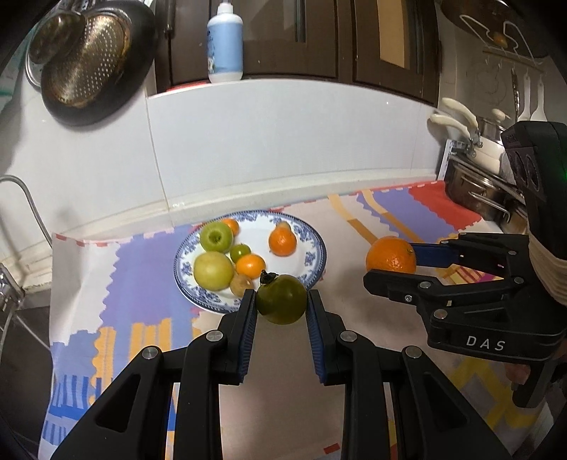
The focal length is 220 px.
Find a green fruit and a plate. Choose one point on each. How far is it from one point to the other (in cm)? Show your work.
Green fruit: pixel (280, 296), depth ≈ 10.9 cm
Plate: pixel (306, 264), depth ≈ 29.0 cm
Offset across the image ≈ 3.4 cm
Depth offset = 29.0 - 10.9 = 18.1 cm
Total distance = sqrt(offset across the image^2 + depth offset^2) = sqrt(3.4^2 + 18.1^2) = 18.4 cm
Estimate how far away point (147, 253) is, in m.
0.320
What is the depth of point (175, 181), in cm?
33.7
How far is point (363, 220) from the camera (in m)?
0.392
